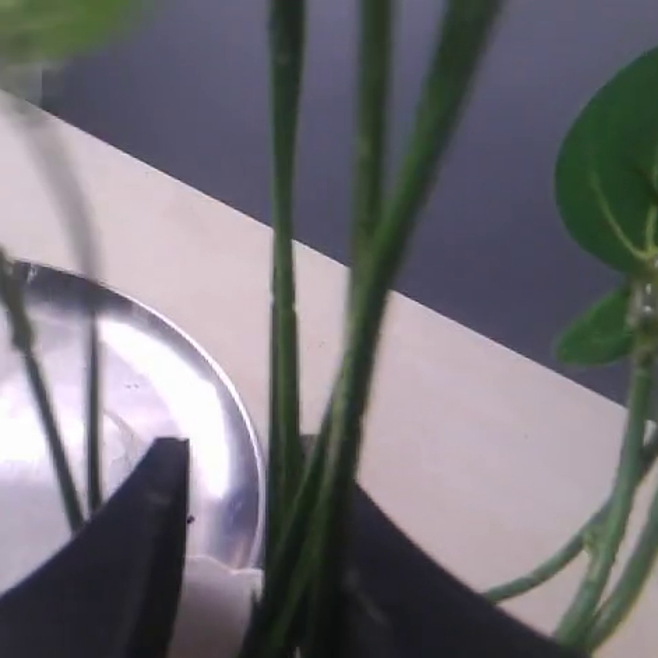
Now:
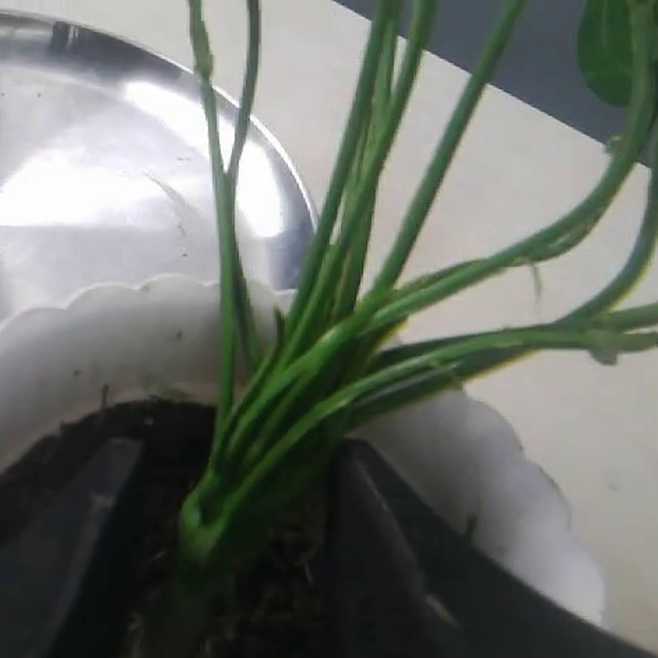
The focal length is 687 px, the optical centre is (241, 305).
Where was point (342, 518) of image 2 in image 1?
on the gripper
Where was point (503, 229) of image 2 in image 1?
[452, 426]
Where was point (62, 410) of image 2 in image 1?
out of view
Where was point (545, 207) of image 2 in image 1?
[490, 402]
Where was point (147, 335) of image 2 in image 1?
hidden
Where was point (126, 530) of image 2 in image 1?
on the gripper
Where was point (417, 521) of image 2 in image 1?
on the gripper
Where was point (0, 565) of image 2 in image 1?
on the gripper
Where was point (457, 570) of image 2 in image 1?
on the gripper
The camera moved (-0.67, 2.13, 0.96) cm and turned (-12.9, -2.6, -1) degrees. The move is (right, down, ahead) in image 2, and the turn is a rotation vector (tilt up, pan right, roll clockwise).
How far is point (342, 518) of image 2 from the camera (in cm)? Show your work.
Match in image 1: it moves with the camera, so can't triangulate
Depth by eye ≈ 10.7 cm
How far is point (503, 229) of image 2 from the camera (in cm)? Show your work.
Match in image 1: (452, 426)
Lens distortion: small
Without the rotation = (452, 426) rotated by (12.9, 2.6, 1) degrees = (483, 275)
Disparity in y = 275 - 229 = 46 px
Pixels from centre = 275 - 305 = -30 px
Depth = (focal length * move down - pixels from centre * move ahead) / disparity = (687 * 2.13 - (-30) * 0.96) / 46 = (1463.31 - (-28.8)) / 46 = 1492.11 / 46 = 32.4 cm
